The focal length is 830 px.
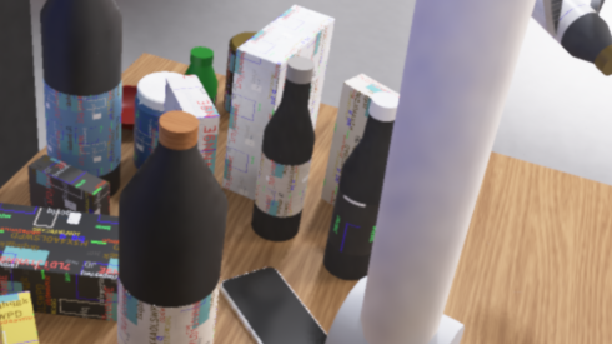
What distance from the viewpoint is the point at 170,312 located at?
68.5cm

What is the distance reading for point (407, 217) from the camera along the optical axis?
22.45 inches

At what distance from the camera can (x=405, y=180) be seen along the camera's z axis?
21.76 inches

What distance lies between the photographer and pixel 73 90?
0.912 metres

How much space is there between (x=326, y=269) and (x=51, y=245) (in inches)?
12.43

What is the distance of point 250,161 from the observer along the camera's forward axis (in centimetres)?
103.1

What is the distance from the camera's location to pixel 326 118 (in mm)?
1245

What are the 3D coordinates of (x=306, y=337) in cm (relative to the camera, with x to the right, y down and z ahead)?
(0.1, 17.5, 87.6)

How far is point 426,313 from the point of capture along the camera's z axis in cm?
64.3

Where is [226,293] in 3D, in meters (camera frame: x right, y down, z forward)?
(-0.088, 0.134, 0.910)

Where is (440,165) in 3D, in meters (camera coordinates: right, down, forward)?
(0.086, -0.004, 0.529)

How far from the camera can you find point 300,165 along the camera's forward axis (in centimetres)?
94.1

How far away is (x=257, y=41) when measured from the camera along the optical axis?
975 mm
